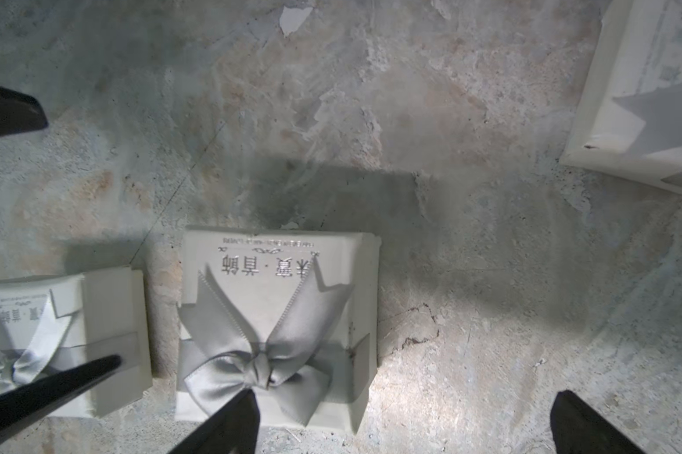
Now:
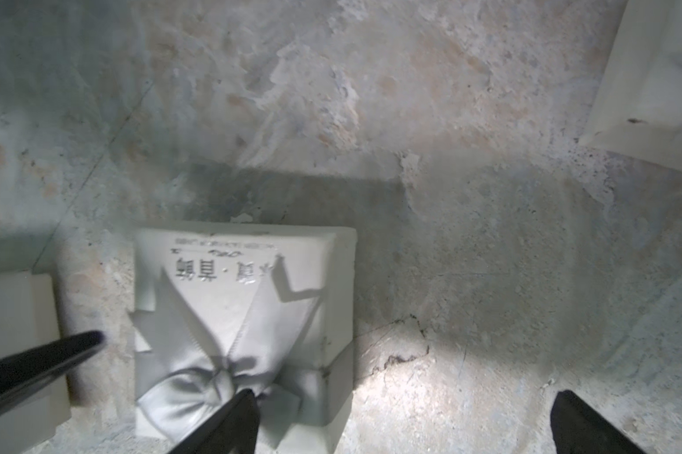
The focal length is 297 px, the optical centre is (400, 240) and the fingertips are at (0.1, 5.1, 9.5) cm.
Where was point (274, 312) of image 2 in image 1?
[309, 302]
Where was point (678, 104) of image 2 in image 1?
[622, 134]
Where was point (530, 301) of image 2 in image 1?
[522, 292]
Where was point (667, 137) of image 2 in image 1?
[616, 159]
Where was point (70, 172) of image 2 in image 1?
[160, 191]
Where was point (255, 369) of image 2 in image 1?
[290, 352]
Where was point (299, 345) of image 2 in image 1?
[330, 330]
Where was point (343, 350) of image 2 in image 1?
[366, 335]
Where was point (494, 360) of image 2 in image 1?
[493, 342]
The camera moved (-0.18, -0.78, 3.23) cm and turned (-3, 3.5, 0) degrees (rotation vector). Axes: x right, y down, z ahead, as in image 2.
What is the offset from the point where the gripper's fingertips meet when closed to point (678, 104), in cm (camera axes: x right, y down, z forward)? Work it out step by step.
In image 1: (622, 134)
Lens distortion: small
With the camera's turn undone = (622, 134) rotated by (3, -3.5, 0) degrees = (599, 121)
Parallax in x = 599 - 678 = -79 px
Pixels from centre = 599 - 400 = 199 px
Depth = (focal length * move right - pixels from centre * move ahead) / parallax = (297 * (-0.18) - 199 * 3.23) / (-79) = (-53.46 - 642.77) / (-79) = -696.23 / (-79) = 8.8 cm
Right of the camera: about 8.3 cm
Down from the camera: about -3.8 cm
From the fingertips = (right, down, depth) - fingertips = (8.3, -3.8, 8.8) - (0.1, 5.1, 9.5) = (8.2, -8.9, -0.7) cm
Between the fingers? no
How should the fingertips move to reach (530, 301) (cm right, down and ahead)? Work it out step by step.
In image 1: (522, 292)
Lens distortion: small
With the camera's turn undone = (522, 292) rotated by (3, -3.5, 0) degrees = (500, 275)
Parallax in x = 500 - 530 = -30 px
Pixels from centre = 500 - 400 = 100 px
Depth = (focal length * move right - pixels from centre * move ahead) / parallax = (297 * (-0.18) - 100 * 3.23) / (-30) = (-53.46 - 323) / (-30) = -376.46 / (-30) = 12.5 cm
Right of the camera: about 5.5 cm
Down from the camera: about 2.4 cm
From the fingertips = (right, down, depth) - fingertips = (5.5, 2.4, 12.5) - (0.1, 5.1, 9.5) = (5.4, -2.7, 3.0) cm
Between the fingers? no
